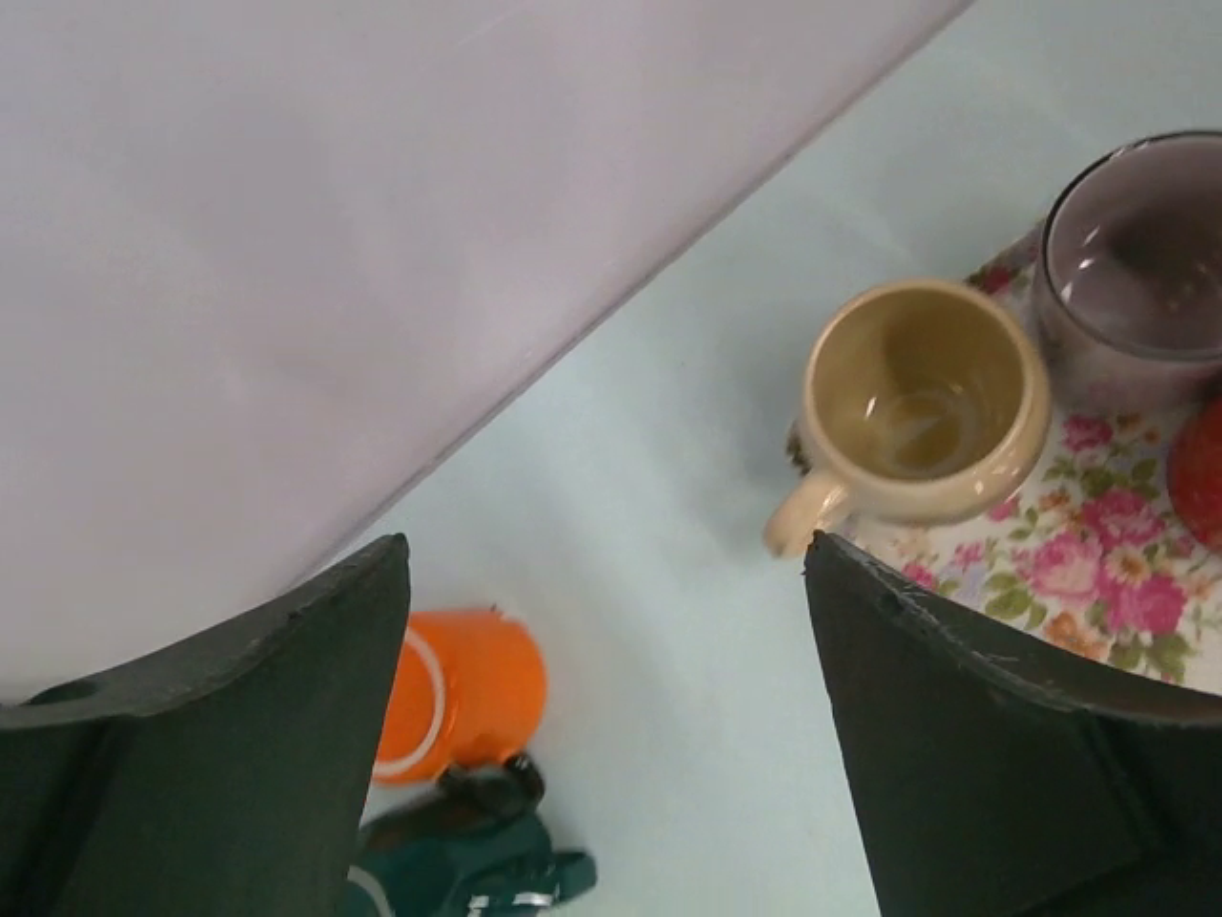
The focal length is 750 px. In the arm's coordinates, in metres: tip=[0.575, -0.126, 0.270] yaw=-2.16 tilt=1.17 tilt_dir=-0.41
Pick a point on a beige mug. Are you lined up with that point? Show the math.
Beige mug: at (927, 402)
Going straight down, the gripper lands at: (812, 614)
Error right in the picture: about 0.064 m
Error up in the picture: about 0.099 m
Picture right, in the arm's axes = (cos(yaw), sin(yaw)) = (cos(-2.16), sin(-2.16)) = (-0.556, -0.831)
Picture up, in the arm's axes = (-sin(yaw), cos(yaw)) = (0.831, -0.556)
Move = error right * picture right + error up * picture up = 0.064 * (-0.556, -0.831) + 0.099 * (0.831, -0.556) = (0.047, -0.108) m
Target = tip + move = (0.575, -0.126) + (0.047, -0.108) = (0.622, -0.234) m
Length of the move = sqrt(0.047^2 + (-0.108)^2) = 0.118 m
Lined up (within 0.02 m)? 0.118 >= 0.02, so no
